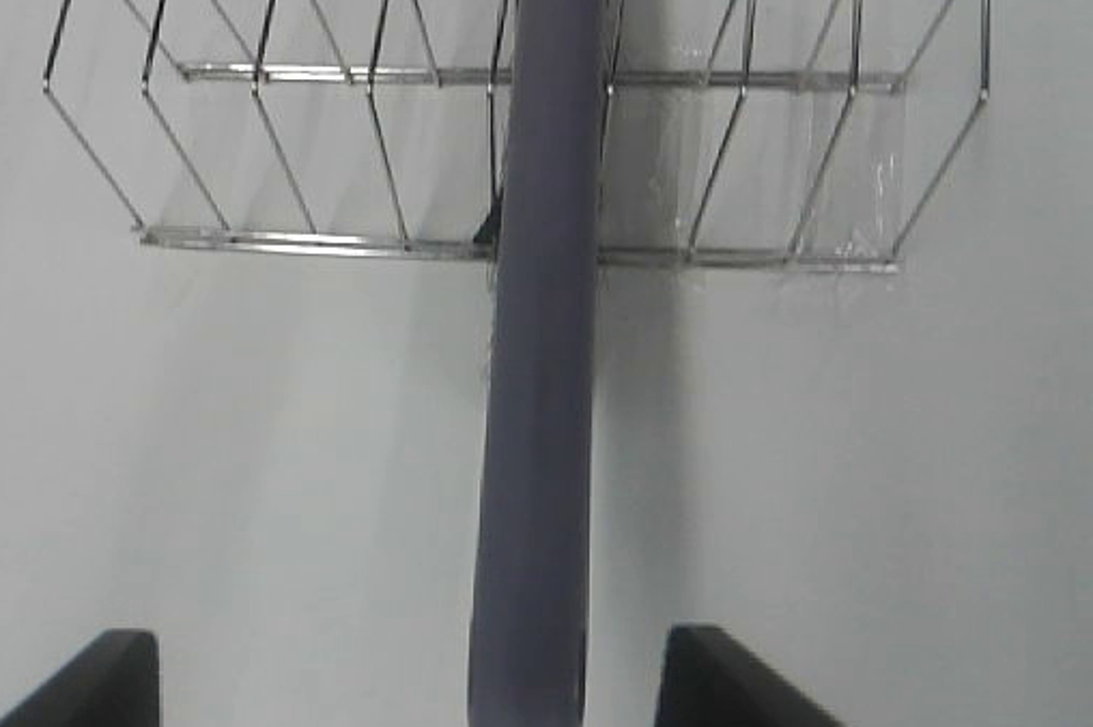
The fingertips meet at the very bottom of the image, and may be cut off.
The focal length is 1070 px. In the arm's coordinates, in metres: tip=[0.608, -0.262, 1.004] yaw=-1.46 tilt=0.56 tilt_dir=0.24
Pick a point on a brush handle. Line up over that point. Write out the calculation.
Brush handle: at (526, 678)
Spot straight below the gripper: (447, 655)
Gap right in the picture ≈ 0.020 m
Gap up in the picture ≈ -0.002 m
Picture right, in the arm's axes = (cos(yaw), sin(yaw)) = (cos(-1.46), sin(-1.46)) = (0.111, -0.994)
Picture up, in the arm's axes = (-sin(yaw), cos(yaw)) = (0.994, 0.111)
Move = gap right · picture right + gap up · picture up = 0.020 · (0.111, -0.994) + (-0.002) · (0.994, 0.111) = (0.000, -0.020) m
Target = tip + move = (0.608, -0.262) + (0.000, -0.020) = (0.608, -0.282) m
Length of the move = √(0.000² + (-0.020)²) = 0.02000 m
Lined up before moving (within 0.02 m)? 0.02000 ≥ 0.02, so no
